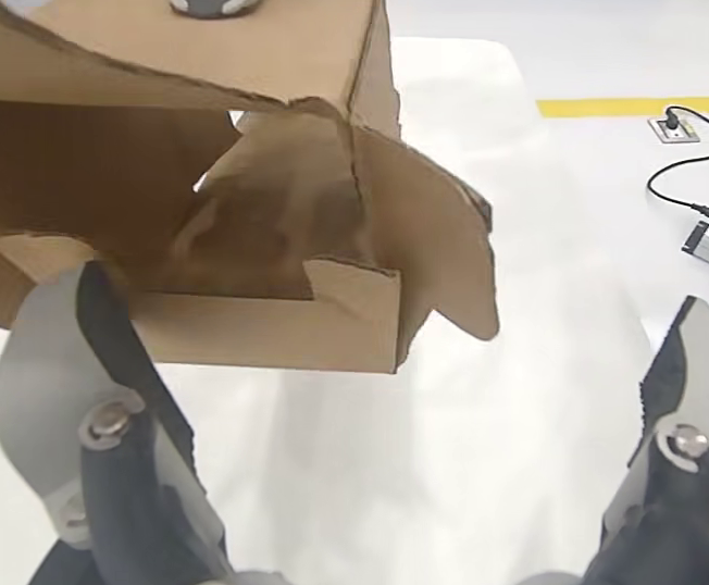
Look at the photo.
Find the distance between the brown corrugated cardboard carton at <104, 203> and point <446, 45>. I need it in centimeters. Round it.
I get 52 centimeters.
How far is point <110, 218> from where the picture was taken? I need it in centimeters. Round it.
Around 14 centimeters.
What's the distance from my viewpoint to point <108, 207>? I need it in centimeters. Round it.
It's 14 centimeters away.
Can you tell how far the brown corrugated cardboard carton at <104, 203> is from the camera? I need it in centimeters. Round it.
About 14 centimeters.
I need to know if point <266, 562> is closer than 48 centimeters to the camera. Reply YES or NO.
YES.
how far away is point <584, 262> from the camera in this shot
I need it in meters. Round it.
Looks like 0.36 meters.
